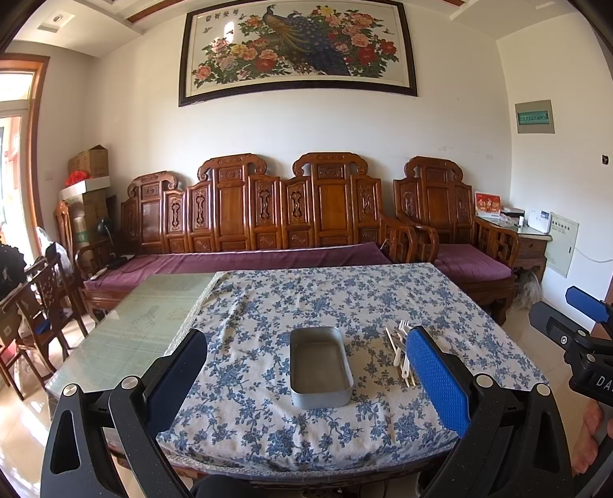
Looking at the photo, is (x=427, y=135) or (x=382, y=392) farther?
(x=427, y=135)

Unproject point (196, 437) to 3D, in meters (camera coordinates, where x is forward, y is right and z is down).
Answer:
(0.327, -0.207, 0.351)

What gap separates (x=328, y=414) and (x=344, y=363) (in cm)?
14.0

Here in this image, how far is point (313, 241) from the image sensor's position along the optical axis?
5.585 ft

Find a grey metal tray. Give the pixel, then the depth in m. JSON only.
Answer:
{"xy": [319, 367], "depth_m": 0.525}

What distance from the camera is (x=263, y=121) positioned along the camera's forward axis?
159.1 centimetres

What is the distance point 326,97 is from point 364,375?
1734mm

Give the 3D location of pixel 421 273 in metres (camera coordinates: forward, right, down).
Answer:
(0.976, 0.495, 0.103)

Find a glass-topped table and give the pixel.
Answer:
[134, 329]

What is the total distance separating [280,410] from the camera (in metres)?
0.409

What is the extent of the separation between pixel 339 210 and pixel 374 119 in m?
0.745

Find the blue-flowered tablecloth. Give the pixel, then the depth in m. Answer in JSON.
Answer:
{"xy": [307, 308], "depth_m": 0.771}

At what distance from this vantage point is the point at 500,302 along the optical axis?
1.198 metres

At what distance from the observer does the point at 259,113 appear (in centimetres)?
157.3

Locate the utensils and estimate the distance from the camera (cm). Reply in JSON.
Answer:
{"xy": [399, 353], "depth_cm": 52.3}

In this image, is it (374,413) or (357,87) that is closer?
(374,413)

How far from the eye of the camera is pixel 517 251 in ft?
3.783

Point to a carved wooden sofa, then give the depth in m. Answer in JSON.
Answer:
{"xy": [266, 228], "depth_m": 1.696}

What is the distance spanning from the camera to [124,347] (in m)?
0.546

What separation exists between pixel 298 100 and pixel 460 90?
1384mm

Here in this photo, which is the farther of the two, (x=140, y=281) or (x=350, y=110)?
(x=350, y=110)

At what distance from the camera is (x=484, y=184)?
1.676 metres
